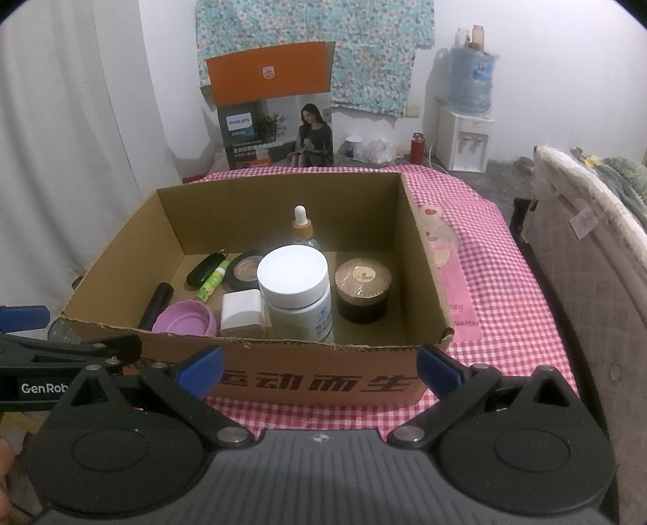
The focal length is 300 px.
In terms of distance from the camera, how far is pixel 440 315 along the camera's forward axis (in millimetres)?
169

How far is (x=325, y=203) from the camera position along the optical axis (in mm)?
336

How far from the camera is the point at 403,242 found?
29.5 centimetres

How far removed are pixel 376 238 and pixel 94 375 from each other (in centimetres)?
33.1

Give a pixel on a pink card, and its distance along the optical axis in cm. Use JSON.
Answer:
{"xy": [457, 291], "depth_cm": 32.2}

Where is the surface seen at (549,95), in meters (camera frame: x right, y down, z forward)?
(1.395, -1.110, 1.202)

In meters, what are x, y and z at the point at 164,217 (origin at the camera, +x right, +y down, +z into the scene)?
(-0.206, -0.075, 0.350)

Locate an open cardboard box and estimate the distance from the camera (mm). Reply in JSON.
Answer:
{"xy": [316, 380], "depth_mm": 193}

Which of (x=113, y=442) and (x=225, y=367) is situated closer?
(x=113, y=442)

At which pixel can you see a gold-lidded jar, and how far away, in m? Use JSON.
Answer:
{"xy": [363, 291], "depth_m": 0.275}

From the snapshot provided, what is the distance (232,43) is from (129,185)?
0.957 meters

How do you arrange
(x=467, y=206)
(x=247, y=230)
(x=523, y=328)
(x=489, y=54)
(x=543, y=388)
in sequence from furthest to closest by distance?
(x=489, y=54)
(x=467, y=206)
(x=247, y=230)
(x=523, y=328)
(x=543, y=388)

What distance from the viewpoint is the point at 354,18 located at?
3.759ft

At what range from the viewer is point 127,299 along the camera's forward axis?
279mm

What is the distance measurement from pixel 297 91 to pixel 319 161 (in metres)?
0.306

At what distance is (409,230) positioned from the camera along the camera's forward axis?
0.264m

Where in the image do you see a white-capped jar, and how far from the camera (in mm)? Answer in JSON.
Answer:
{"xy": [295, 291], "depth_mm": 194}

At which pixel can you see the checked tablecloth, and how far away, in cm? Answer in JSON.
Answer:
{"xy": [514, 307], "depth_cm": 29.4}

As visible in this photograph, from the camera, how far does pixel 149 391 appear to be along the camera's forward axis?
70mm

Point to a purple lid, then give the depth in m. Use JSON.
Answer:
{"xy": [184, 319], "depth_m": 0.308}

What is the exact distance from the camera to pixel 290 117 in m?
1.015

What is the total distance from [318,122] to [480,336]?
1013mm

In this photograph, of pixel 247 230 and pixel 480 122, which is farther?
pixel 480 122
